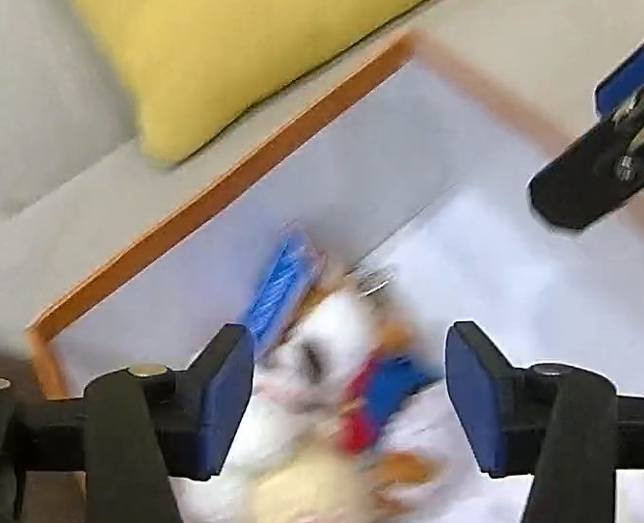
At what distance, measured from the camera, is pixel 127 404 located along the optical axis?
0.096 meters

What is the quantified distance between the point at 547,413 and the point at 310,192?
0.239m

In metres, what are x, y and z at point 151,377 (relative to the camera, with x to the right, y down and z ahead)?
(-0.026, 0.018, 0.108)

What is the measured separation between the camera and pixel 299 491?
0.919 feet

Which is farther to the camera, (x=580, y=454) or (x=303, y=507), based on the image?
(x=303, y=507)

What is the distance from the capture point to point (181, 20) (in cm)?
48.0

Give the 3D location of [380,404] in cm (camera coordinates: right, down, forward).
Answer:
(2.5, 6.2, 30.6)

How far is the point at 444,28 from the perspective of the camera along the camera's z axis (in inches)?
19.87

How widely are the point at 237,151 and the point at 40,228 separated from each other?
0.166 meters

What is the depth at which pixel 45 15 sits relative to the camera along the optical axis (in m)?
0.562

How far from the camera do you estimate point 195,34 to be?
48.3 cm

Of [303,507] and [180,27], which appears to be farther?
[180,27]

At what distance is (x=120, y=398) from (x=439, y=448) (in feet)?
0.726

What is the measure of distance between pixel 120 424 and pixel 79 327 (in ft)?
0.779

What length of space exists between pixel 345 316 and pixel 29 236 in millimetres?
309

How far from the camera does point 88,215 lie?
0.508 metres

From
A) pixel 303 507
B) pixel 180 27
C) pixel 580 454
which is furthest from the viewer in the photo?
pixel 180 27

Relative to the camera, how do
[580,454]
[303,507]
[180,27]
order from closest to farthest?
[580,454]
[303,507]
[180,27]

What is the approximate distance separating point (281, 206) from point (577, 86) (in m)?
0.230

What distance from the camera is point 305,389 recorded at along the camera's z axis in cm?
30.1

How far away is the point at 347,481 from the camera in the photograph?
0.940ft

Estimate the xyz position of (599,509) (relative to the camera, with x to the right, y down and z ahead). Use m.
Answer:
(0.029, 0.027, 0.070)
